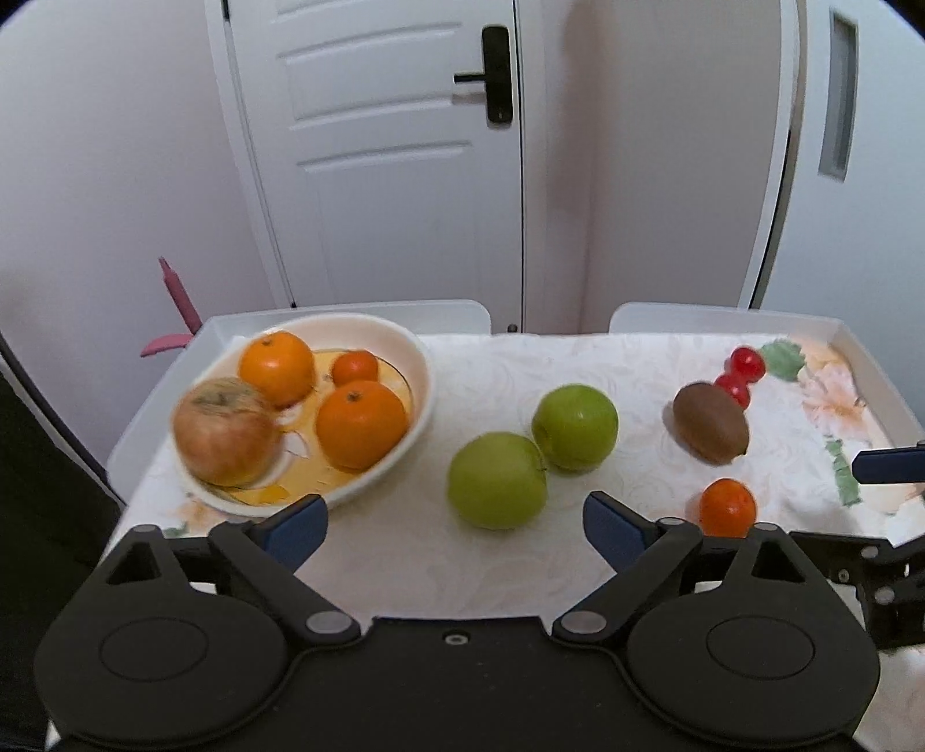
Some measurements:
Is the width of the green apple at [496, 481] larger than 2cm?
yes
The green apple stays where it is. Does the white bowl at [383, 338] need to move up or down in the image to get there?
down
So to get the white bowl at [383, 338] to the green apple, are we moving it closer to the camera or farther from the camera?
closer
